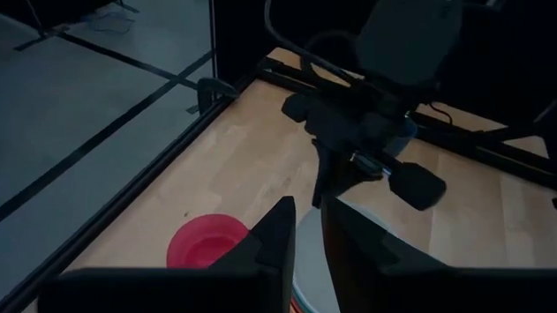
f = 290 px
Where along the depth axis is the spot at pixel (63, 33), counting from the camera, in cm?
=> The camera is 234 centimeters from the spot at pixel (63, 33).
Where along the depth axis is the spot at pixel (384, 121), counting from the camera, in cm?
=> The camera is 25 centimeters from the spot at pixel (384, 121).
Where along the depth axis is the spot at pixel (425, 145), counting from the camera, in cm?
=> The camera is 65 centimeters from the spot at pixel (425, 145).
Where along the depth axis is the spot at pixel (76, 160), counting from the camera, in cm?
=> The camera is 151 centimeters from the spot at pixel (76, 160).
